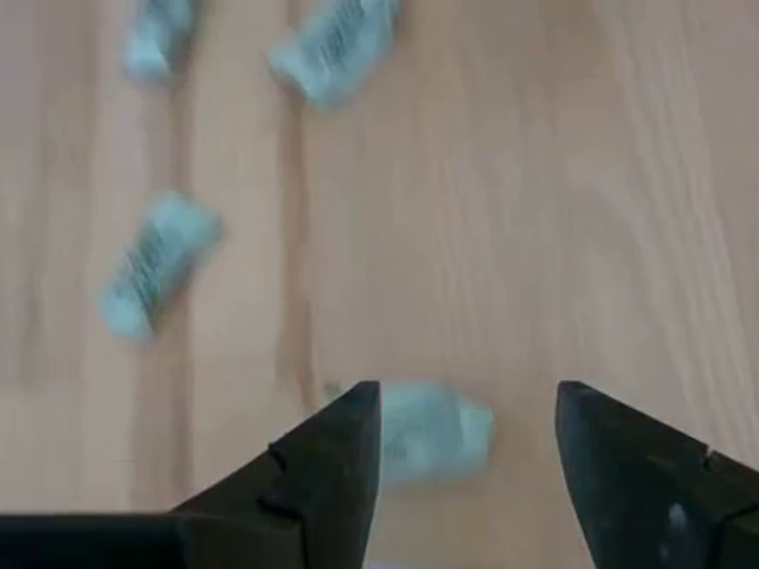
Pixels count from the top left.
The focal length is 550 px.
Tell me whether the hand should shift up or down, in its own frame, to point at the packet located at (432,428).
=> For pointing at the packet located at (432,428), the required vertical shift in the gripper frame is down.
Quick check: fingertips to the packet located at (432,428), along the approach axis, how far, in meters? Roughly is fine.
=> Only counting the approach direction, the packet located at (432,428) is forward of the fingertip plane by 0.06 meters.
